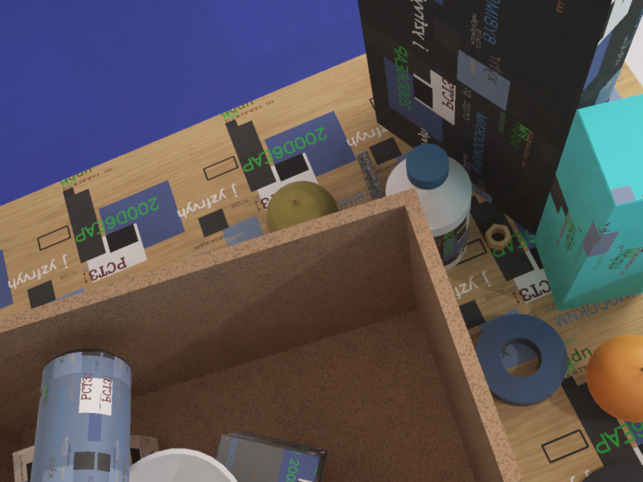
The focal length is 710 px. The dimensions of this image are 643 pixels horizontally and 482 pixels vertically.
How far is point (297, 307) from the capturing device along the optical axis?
516mm

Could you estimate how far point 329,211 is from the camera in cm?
60.3

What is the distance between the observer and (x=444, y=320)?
1.265 ft

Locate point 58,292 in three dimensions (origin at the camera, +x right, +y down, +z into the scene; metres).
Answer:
(-0.249, 0.049, 0.668)

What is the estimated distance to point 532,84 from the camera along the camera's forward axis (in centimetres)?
44.2

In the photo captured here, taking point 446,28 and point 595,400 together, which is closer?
point 446,28

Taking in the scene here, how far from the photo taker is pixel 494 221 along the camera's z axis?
62.7 centimetres

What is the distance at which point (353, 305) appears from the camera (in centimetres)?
54.7

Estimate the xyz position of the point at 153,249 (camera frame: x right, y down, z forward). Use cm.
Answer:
(-15.9, 0.8, 67.0)

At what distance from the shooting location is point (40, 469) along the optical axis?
383 mm

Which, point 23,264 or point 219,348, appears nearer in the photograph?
point 219,348

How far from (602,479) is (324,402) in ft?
0.727

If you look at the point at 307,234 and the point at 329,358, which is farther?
the point at 329,358

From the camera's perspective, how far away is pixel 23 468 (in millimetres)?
502

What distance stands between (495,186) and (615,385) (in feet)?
0.608

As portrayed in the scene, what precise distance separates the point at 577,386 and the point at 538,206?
148 mm

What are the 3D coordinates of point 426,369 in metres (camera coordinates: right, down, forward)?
(0.087, 0.106, 0.585)

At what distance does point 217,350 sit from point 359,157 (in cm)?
22.2

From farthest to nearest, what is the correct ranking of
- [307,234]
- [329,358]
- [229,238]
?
[229,238] → [329,358] → [307,234]

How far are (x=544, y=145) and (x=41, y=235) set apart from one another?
48.0cm

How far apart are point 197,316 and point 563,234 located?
0.881 feet

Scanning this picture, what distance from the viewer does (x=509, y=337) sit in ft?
1.865

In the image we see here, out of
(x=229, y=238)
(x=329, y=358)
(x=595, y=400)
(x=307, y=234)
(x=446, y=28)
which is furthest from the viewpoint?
(x=229, y=238)
